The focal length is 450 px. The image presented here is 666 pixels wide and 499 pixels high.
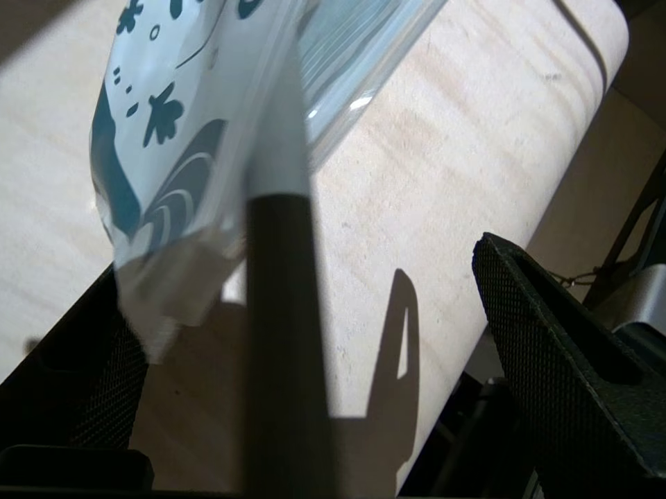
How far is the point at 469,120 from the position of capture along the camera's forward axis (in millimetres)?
203

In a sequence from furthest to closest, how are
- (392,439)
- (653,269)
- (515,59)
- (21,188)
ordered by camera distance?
(653,269) > (515,59) > (392,439) > (21,188)

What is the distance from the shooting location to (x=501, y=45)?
0.719 feet

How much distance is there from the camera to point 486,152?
0.667 feet

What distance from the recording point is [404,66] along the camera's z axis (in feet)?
0.645

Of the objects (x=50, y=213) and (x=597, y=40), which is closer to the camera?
(x=50, y=213)

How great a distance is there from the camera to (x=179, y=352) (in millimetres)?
139

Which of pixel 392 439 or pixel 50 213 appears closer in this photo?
pixel 50 213

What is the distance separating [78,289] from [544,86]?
22.0 centimetres

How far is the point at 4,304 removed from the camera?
124mm

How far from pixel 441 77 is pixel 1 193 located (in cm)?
17.6

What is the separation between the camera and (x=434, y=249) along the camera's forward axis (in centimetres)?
18.3

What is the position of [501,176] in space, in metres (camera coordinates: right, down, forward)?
(0.073, -0.032, 0.204)

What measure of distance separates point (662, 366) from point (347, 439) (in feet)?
0.985

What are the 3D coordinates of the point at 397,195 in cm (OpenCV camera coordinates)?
(2.5, -2.1, 18.2)

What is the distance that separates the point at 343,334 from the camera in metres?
0.161

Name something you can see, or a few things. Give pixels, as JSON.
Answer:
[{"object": "toothbrush", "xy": [279, 229]}]
